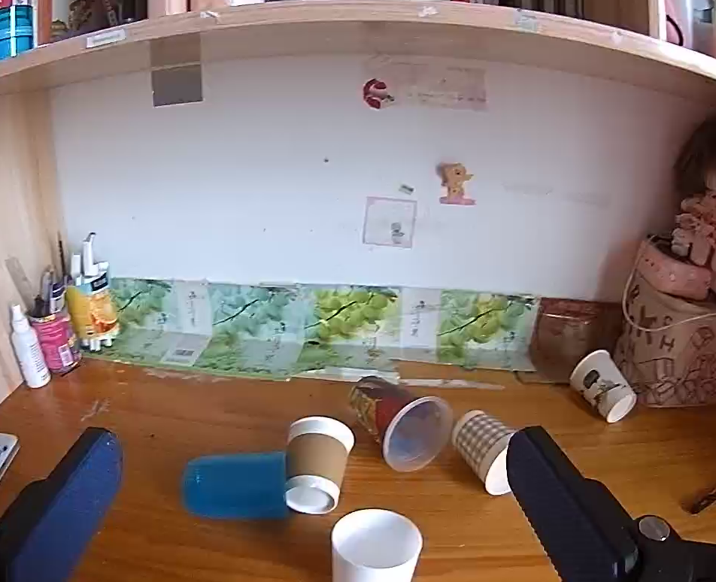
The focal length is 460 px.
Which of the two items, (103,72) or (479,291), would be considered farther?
(479,291)

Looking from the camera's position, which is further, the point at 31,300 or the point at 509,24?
the point at 31,300

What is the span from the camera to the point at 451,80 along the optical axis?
22.29 inches

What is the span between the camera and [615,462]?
1.601ft

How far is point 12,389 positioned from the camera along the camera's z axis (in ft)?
1.828

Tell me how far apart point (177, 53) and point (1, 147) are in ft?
1.080

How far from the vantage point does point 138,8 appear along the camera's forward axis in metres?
0.397

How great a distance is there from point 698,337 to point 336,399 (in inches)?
20.86

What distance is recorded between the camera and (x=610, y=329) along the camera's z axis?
692 millimetres

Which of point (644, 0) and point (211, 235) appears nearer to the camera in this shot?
point (644, 0)

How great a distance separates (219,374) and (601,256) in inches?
23.89

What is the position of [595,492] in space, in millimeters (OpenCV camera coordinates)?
(50, 41, 80)

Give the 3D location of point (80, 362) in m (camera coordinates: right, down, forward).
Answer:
(-0.450, 0.116, 0.650)

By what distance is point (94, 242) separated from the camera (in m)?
0.697

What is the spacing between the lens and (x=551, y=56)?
0.406 metres

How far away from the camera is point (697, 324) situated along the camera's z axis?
0.518m

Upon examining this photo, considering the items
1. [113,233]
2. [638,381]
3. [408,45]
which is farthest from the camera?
[113,233]

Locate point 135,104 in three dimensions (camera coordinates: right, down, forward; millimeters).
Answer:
(-330, -286, 602)

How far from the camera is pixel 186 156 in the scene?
0.633 meters

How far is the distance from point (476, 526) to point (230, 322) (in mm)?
499

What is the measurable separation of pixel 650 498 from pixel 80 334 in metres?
0.849

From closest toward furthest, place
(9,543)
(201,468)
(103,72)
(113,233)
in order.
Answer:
(9,543), (201,468), (103,72), (113,233)

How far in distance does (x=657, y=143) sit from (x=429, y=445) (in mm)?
548
